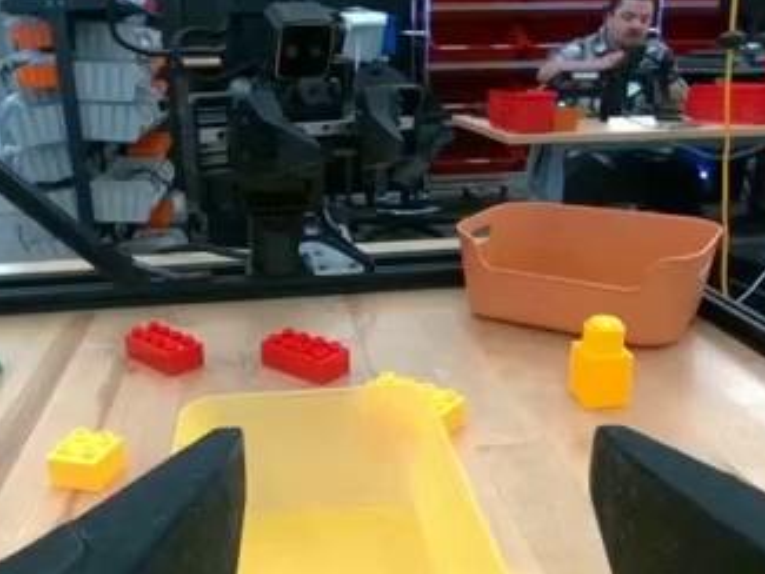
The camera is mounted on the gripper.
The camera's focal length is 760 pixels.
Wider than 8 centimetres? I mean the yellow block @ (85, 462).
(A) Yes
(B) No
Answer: B
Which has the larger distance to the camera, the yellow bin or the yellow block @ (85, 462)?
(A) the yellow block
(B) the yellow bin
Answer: A
